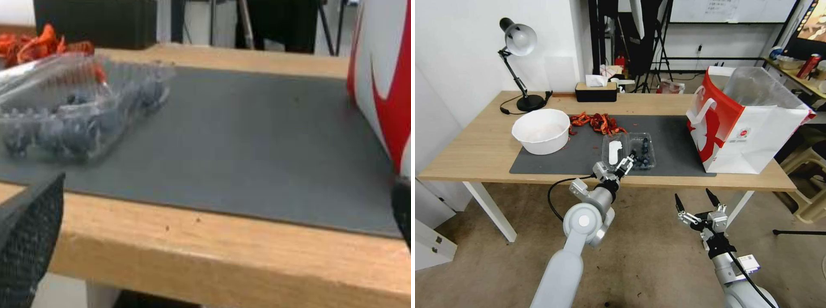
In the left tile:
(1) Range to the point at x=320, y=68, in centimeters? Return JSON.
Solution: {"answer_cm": 67.3}
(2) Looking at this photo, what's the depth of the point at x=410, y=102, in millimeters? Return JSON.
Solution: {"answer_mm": 253}
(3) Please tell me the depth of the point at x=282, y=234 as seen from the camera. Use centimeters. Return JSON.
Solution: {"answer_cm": 21.6}
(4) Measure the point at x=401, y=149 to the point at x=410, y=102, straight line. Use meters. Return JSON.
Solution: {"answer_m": 0.025}
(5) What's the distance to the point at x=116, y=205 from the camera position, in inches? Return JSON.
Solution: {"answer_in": 9.2}
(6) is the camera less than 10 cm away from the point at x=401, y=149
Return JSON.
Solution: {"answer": false}
